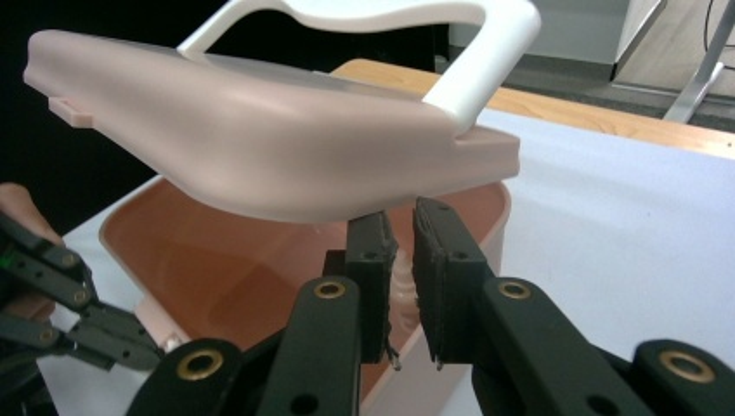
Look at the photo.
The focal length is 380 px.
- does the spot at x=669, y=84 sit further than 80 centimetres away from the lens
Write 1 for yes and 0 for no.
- 1
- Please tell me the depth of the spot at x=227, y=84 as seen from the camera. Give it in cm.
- Roughly 8.8 centimetres from the viewpoint.
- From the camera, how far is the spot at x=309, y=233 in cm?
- 37.2 centimetres from the camera.
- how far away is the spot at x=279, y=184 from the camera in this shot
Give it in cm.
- Roughly 8.7 centimetres from the viewpoint.
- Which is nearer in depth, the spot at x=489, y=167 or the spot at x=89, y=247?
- The spot at x=489, y=167, by the look of it.
